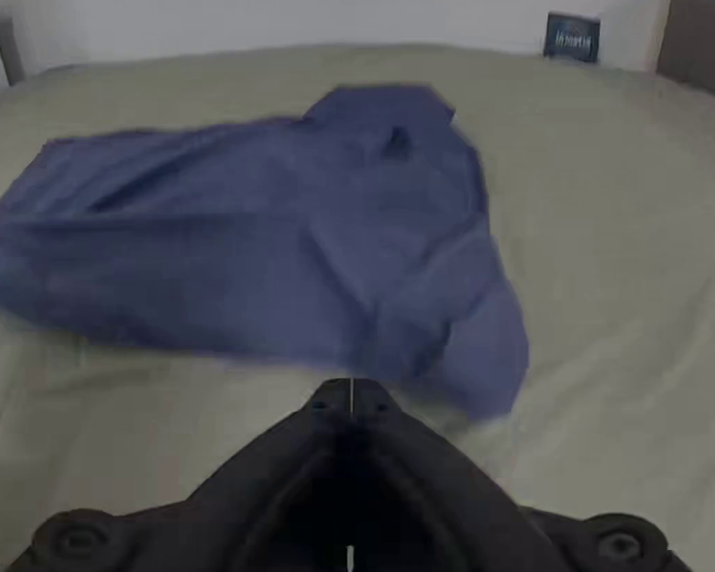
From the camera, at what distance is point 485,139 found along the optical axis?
1.521 ft

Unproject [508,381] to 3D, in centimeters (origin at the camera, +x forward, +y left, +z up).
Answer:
(23.2, -9.3, -6.2)

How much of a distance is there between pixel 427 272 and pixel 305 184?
152 millimetres

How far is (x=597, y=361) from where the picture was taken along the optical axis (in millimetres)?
242

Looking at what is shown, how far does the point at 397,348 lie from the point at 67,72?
4.200 ft

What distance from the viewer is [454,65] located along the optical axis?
28.64 inches

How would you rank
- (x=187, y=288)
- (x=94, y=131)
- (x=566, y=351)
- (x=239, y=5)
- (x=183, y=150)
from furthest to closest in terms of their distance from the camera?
(x=239, y=5) > (x=94, y=131) > (x=183, y=150) > (x=187, y=288) > (x=566, y=351)

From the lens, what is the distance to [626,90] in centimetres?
63.8

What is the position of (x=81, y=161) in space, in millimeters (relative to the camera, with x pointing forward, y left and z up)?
(412, 362, 146)

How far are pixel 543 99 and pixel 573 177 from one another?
0.28 metres

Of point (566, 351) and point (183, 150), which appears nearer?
point (566, 351)

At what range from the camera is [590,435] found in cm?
20.7

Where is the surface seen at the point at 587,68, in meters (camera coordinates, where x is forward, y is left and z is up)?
(0.776, -0.594, 0.526)

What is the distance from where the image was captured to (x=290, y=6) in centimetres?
85.6

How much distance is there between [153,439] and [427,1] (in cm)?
108.9

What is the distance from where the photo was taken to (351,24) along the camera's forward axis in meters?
0.89

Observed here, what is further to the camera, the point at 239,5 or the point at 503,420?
the point at 239,5

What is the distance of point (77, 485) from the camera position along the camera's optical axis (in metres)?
0.18

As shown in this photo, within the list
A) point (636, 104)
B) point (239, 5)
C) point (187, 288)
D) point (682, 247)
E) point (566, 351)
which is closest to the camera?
point (566, 351)

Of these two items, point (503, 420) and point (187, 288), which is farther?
point (187, 288)

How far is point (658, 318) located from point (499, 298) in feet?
0.47

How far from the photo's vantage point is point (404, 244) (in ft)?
1.02

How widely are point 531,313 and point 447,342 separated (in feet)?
0.25
